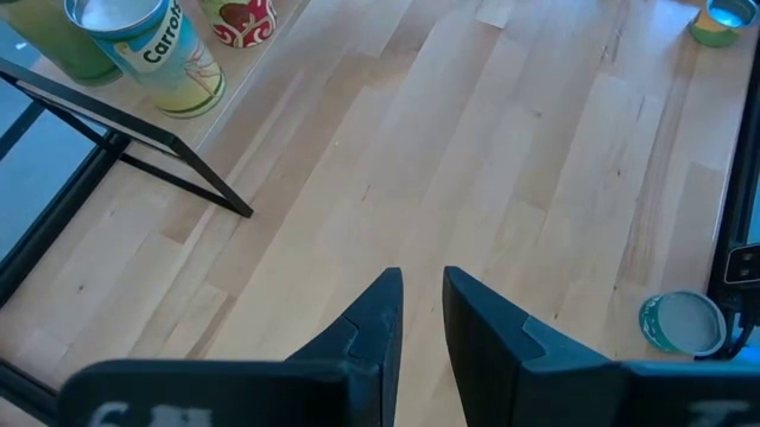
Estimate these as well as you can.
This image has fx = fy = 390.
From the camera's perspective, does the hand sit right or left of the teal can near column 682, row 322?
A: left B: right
A
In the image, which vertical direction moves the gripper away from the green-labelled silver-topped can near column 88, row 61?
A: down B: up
A
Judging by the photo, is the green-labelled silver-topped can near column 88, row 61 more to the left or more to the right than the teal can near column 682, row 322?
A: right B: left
B
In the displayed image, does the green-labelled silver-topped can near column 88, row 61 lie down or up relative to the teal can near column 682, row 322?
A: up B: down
A
